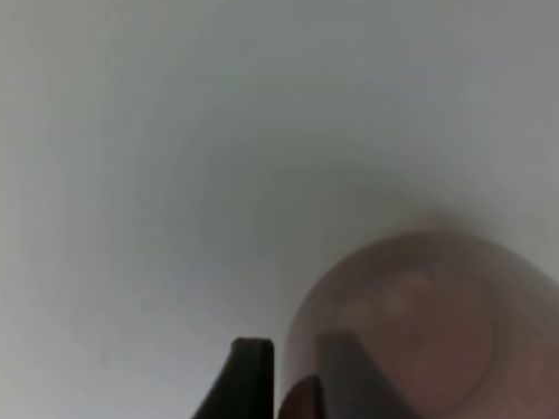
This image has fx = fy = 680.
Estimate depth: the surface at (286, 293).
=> Around 148 millimetres.
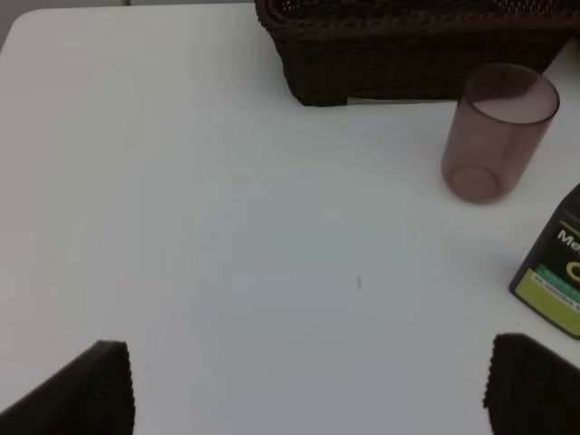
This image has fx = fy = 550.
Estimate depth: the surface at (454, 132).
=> Around 451 millimetres.
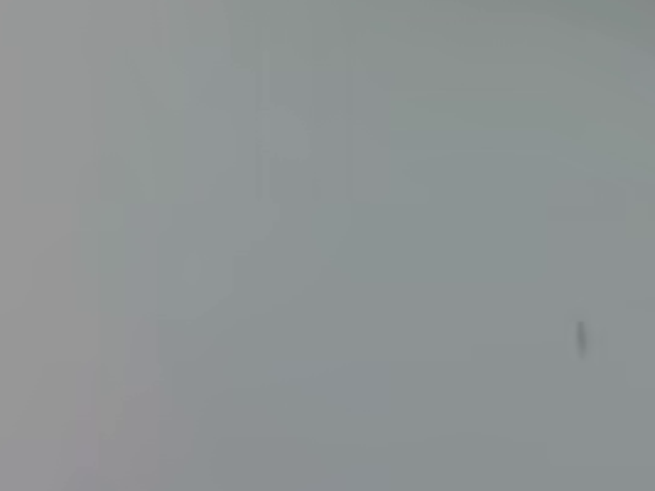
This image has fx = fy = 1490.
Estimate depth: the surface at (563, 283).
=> Around 440 millimetres.
